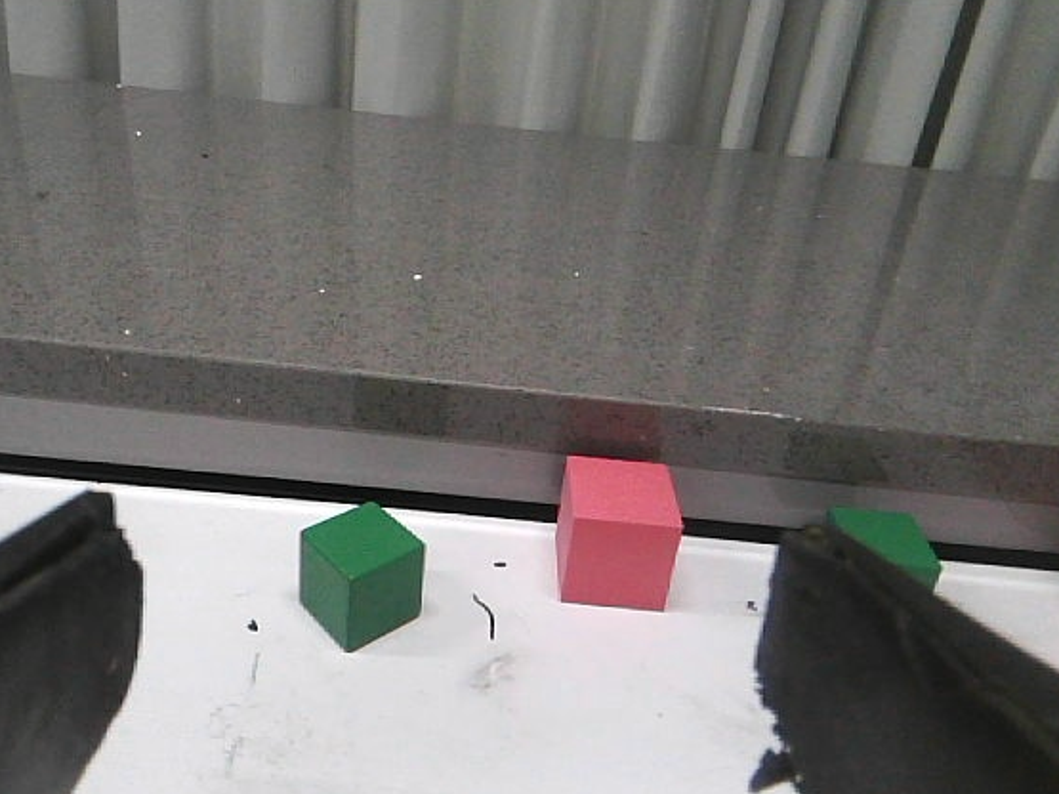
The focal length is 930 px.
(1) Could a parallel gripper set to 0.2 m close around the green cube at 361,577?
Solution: yep
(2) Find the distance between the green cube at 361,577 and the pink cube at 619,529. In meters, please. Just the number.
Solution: 0.140
